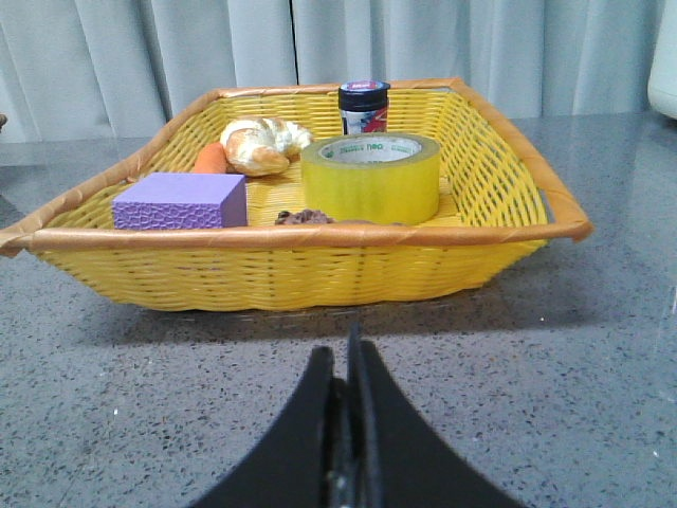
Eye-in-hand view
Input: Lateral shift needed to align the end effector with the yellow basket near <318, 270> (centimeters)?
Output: Close to 1.2 centimeters to the left.
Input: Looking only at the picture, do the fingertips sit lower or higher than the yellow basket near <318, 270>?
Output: In the picture, the fingertips appear lower than the yellow basket near <318, 270>.
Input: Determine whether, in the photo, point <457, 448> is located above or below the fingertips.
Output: Point <457, 448> appears below the fingertips in the photo.
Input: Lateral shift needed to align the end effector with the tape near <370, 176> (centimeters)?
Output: Close to 2.0 centimeters to the right.
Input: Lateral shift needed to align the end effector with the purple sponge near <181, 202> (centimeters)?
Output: Close to 8.7 centimeters to the left.
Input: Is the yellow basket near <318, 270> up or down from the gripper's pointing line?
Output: Shift down.
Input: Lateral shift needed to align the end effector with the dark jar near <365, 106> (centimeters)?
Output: Close to 2.2 centimeters to the right.
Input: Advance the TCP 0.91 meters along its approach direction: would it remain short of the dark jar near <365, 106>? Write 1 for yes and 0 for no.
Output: 0
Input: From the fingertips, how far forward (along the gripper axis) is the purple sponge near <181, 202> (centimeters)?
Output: Estimated 17.1 centimeters.
